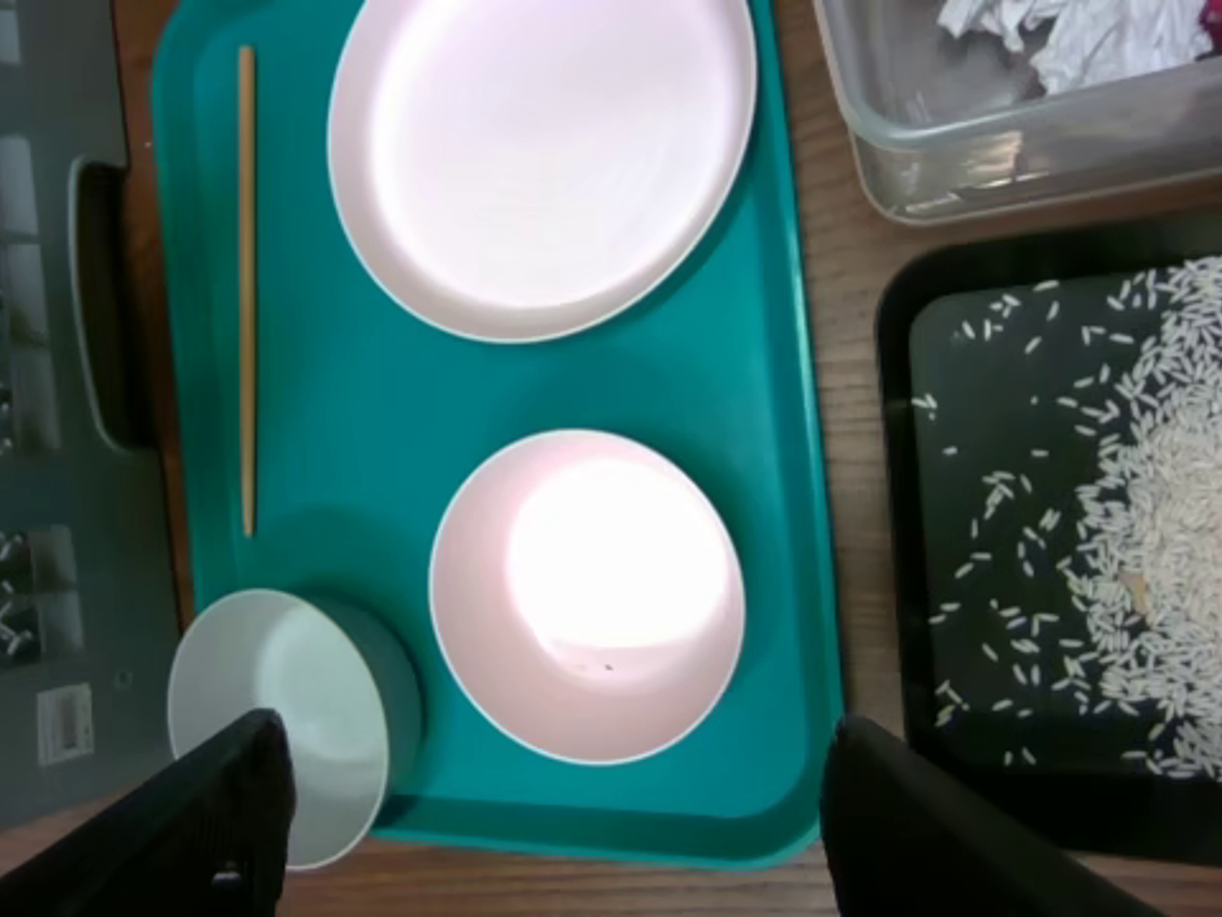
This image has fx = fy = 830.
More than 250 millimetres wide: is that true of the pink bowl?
no
